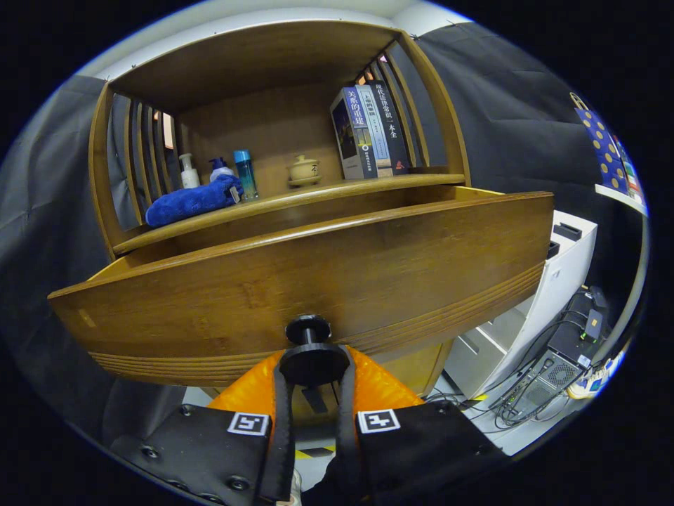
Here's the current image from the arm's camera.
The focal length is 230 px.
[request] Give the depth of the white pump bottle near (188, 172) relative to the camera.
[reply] 500 mm
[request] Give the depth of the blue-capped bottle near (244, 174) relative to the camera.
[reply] 541 mm
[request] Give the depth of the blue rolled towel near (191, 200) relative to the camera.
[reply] 344 mm
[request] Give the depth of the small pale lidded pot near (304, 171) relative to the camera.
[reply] 530 mm
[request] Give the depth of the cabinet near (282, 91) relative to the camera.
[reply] 518 mm
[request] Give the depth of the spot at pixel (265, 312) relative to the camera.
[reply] 138 mm
